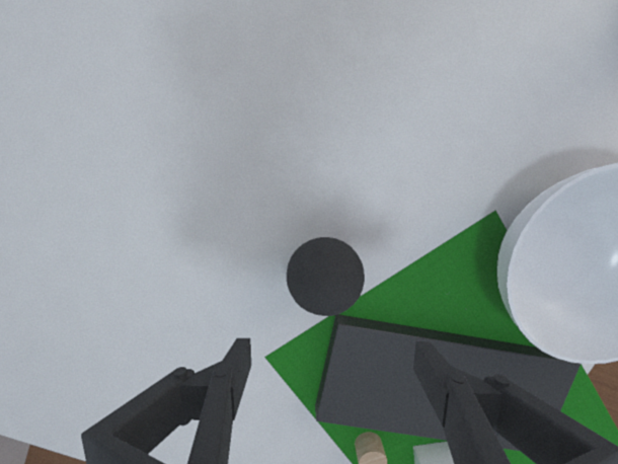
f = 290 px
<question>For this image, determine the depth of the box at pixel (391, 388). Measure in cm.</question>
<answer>About 28.6 cm</answer>
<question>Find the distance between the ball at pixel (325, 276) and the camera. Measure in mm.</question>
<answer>About 213 mm</answer>
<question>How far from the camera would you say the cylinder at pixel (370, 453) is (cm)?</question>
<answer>About 30.0 cm</answer>
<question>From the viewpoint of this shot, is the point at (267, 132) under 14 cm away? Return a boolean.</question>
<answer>False</answer>
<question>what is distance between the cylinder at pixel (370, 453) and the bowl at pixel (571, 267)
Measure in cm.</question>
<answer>About 27.4 cm</answer>
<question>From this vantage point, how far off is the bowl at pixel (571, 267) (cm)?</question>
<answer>About 28.3 cm</answer>
